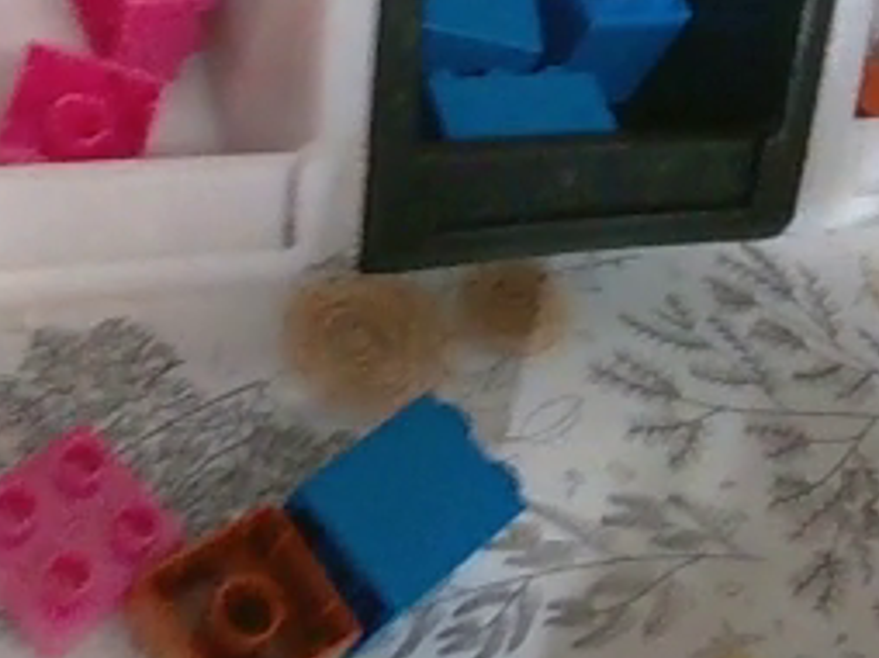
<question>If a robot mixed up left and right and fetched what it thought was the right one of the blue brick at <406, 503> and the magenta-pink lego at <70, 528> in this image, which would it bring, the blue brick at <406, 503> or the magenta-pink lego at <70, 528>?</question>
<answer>the magenta-pink lego</answer>
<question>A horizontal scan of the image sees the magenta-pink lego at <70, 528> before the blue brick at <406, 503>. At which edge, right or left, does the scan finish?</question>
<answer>right</answer>
